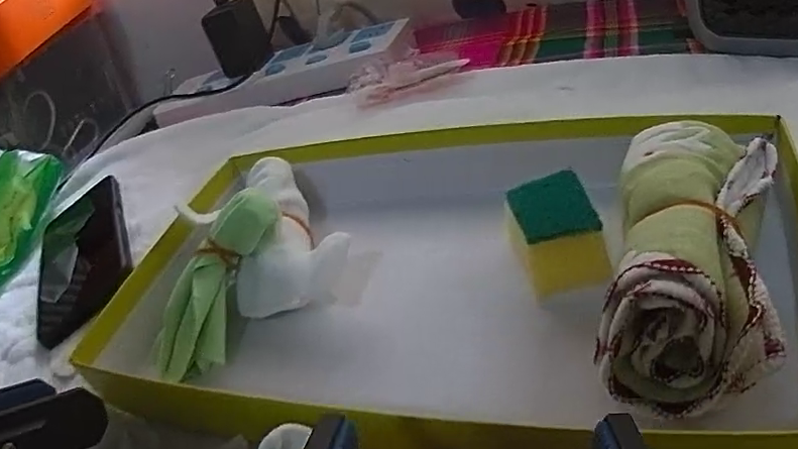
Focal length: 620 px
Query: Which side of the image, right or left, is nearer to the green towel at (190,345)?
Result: left
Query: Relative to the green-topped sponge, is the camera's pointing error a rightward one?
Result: no
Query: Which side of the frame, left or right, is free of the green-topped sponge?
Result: left
